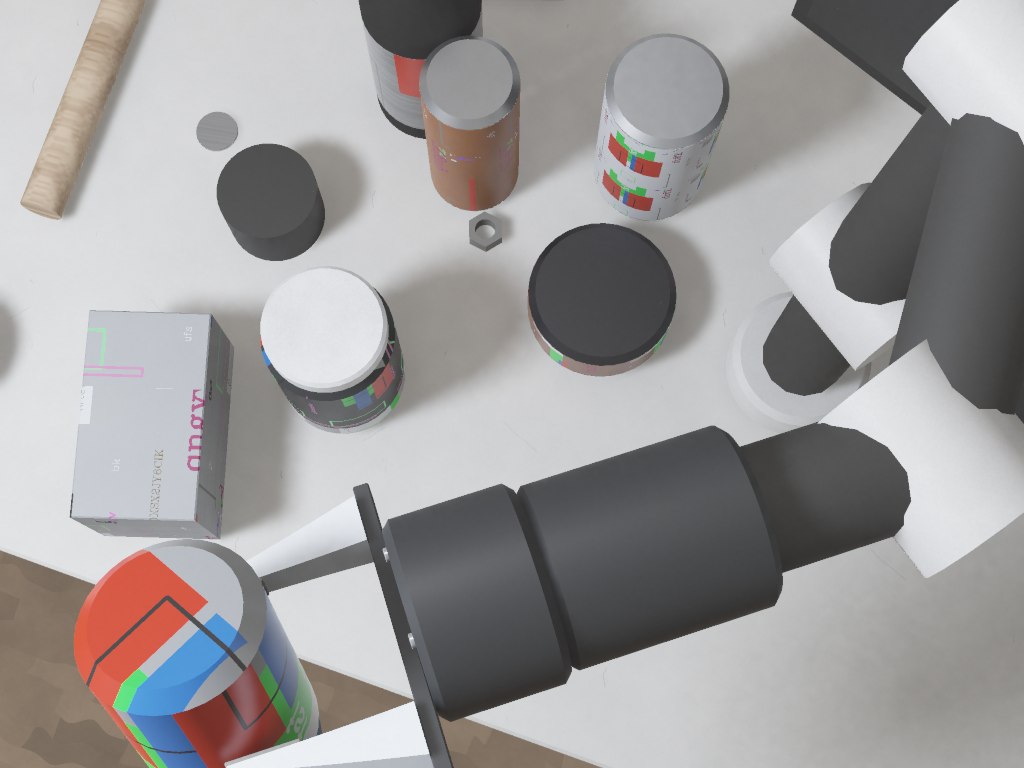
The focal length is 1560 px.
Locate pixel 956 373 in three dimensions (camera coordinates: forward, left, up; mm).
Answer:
(527, -151, 4)

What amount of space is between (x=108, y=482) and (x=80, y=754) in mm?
1017

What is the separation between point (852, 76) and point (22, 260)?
51.5cm

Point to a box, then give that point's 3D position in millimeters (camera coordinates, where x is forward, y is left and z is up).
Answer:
(153, 425), at (829, 191, -22)

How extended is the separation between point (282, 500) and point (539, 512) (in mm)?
405

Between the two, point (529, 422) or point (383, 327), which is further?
point (529, 422)

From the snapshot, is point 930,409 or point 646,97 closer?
point 930,409

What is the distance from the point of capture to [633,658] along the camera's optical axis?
34.45 inches

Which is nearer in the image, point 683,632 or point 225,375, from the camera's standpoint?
point 683,632

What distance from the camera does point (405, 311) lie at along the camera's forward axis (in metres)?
0.921

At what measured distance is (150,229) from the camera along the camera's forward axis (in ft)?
3.058

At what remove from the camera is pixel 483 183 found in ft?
2.910

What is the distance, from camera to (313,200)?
89.1 cm

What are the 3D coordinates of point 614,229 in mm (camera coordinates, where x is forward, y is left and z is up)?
(896, -59, 89)

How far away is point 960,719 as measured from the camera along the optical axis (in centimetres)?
86.8

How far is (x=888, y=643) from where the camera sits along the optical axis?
0.877 m

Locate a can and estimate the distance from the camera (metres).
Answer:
(471, 121), 0.806 metres

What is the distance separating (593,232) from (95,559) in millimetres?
340

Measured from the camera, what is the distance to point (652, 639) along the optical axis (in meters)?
0.523
